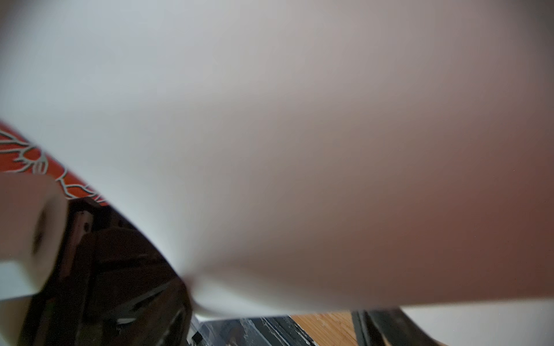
Which is closer to where the photo was taken from, the spot at 161,334 or the spot at 55,254? the spot at 161,334
Is it the spot at 355,267 or the spot at 299,329 that's closer to the camera? the spot at 355,267
Compute the depth of the spot at 385,299 in camera coordinates. I need it in inches. Round it. Spell it out. four inches
What's the range from the camera to the spot at 92,247, in inches? Round it. Spell it out. four inches
Give the 3D distance separating the spot at 355,267 and the spot at 385,299. I need it in inches. Round it. Spell it out. one inch
